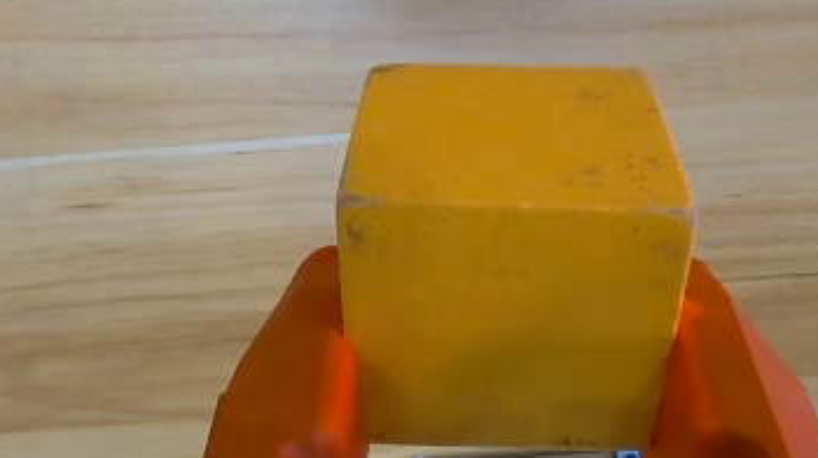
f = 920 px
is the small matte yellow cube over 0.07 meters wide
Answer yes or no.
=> no
